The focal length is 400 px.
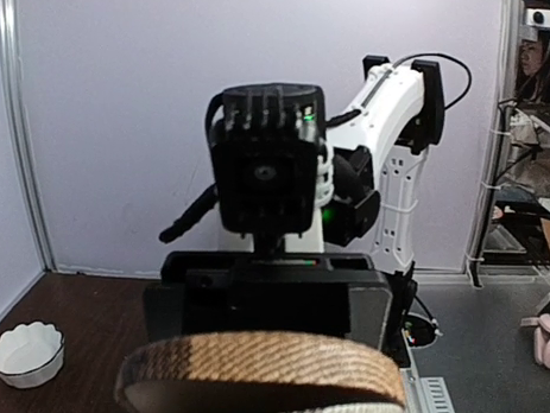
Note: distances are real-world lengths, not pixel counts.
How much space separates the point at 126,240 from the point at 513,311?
0.86m

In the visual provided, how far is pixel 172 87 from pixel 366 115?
49.7 centimetres

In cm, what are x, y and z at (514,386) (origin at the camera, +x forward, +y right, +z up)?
(51.9, 39.2, -27.8)

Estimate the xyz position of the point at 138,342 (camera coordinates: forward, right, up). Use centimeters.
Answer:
(63.5, -23.6, -23.3)

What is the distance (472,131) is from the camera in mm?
736

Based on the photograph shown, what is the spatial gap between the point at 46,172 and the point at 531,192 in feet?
5.06

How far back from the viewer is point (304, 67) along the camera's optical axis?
0.72 metres

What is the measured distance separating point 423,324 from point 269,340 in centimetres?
70.2

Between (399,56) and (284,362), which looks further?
(399,56)

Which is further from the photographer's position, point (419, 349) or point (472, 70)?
point (472, 70)

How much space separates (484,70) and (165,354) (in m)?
0.82

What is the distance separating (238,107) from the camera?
0.13 m

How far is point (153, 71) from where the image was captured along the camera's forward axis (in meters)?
0.73

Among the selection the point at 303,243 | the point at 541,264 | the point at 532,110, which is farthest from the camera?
the point at 541,264

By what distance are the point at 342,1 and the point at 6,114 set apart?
2.423ft

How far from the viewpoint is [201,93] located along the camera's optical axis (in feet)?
2.45

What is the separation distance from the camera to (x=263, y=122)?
0.12 meters

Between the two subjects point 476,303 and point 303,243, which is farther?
point 476,303

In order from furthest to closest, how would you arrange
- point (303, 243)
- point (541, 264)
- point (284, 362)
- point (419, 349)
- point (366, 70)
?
point (541, 264) > point (419, 349) > point (366, 70) > point (303, 243) > point (284, 362)

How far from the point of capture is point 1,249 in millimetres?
720

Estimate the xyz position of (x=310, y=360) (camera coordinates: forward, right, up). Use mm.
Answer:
(60, 6, -24)

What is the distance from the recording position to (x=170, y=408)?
0.201ft

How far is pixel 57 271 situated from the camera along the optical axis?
35.36 inches
